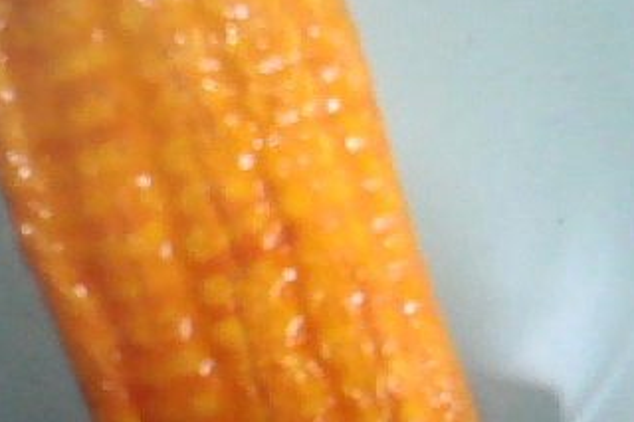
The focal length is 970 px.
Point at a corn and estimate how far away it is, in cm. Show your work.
Location: (183, 129)
Edge pixels: (77, 373), (420, 262)
Apparent size = √((420 − 77)² + (373 − 262)²) = 361 px
Actual size ≈ 3.6 cm
Distance from the camera = focal length × actual size ÷ apparent size = 970 × 3.6 ÷ 361 = 9.7 cm
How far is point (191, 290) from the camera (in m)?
0.091
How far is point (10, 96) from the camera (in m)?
0.091
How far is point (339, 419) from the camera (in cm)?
9.3
